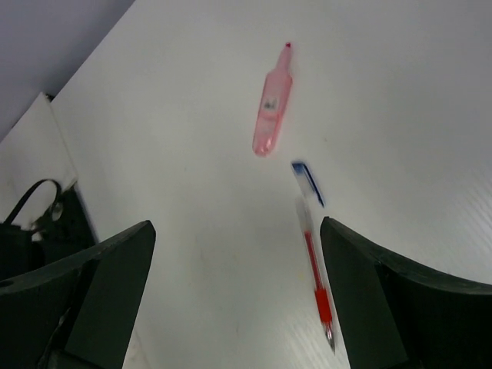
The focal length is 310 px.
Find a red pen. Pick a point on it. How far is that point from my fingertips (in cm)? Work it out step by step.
Where the fingertips would meet: at (236, 226), depth: about 14.9 cm
Red pen: at (303, 211), depth: about 28.2 cm
Forward = object depth - fingertip depth = 28.2 - 14.9 = 13.3 cm
Right of the fingertips: about 5.7 cm
Down from the fingertips: about 0.3 cm
Total distance = sqrt(forward^2 + right^2 + down^2) = sqrt(13.3^2 + 5.7^2 + 0.3^2) = 14.5 cm
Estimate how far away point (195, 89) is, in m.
0.355
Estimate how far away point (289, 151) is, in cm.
29.5
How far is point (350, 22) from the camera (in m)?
0.281
